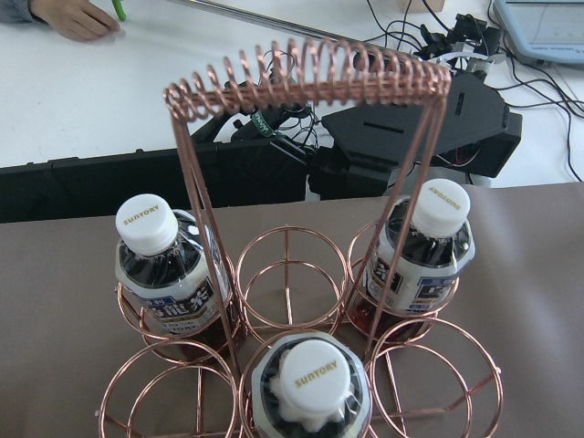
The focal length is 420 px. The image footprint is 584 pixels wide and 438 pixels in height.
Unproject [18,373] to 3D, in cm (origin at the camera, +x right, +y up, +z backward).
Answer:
(-25.1, -14.0, -38.7)

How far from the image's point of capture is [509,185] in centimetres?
65.8

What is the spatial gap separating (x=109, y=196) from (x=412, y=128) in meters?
0.39

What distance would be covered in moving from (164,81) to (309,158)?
375 mm

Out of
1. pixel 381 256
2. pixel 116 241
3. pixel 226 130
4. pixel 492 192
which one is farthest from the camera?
pixel 226 130

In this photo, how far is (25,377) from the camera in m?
0.39

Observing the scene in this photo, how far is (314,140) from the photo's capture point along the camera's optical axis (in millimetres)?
686

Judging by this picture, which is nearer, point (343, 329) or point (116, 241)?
point (343, 329)

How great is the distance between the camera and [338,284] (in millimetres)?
446

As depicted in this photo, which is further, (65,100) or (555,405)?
(65,100)

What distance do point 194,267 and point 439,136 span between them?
1.299 ft

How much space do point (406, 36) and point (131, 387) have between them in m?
0.80

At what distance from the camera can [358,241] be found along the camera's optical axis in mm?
474

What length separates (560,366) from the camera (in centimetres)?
39.9

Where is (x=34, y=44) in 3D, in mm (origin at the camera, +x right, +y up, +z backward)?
(-510, 350, -834)

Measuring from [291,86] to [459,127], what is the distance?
18.32 inches

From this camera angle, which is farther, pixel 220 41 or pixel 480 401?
pixel 220 41

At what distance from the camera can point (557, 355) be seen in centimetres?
40.5

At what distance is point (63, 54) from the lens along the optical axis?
81.7cm

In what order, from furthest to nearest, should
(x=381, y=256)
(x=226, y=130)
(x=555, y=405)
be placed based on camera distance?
(x=226, y=130) > (x=555, y=405) > (x=381, y=256)

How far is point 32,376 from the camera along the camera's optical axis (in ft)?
1.27

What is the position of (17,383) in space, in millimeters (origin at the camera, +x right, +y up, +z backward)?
(-249, -147, -382)

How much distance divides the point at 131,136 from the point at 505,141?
565mm
